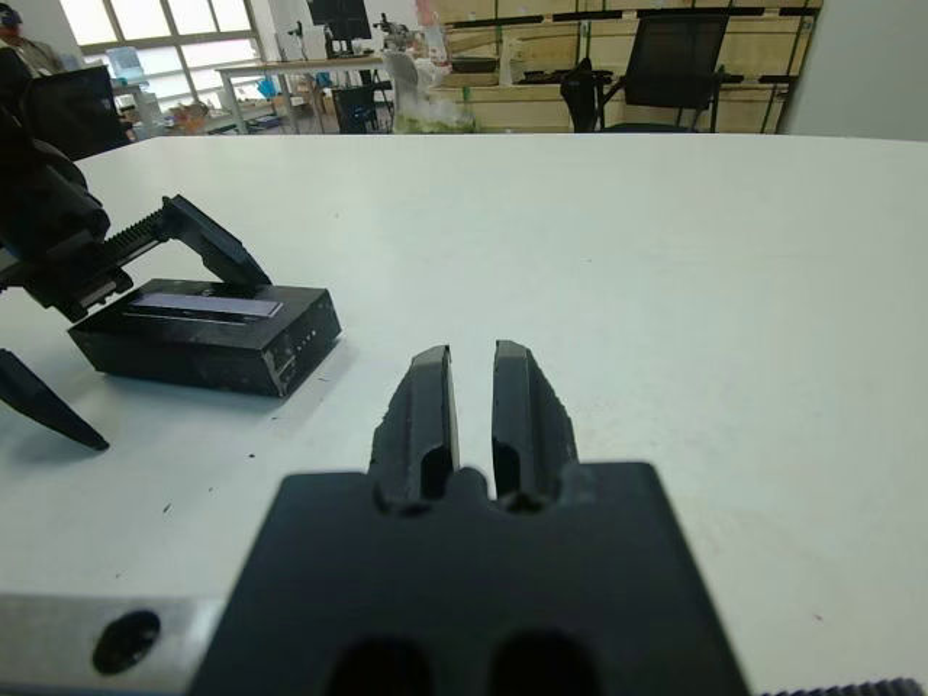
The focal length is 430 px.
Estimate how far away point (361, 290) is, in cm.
27.3
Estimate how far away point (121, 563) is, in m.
0.132
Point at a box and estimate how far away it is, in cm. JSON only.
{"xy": [255, 340], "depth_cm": 18.5}
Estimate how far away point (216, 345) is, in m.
0.184
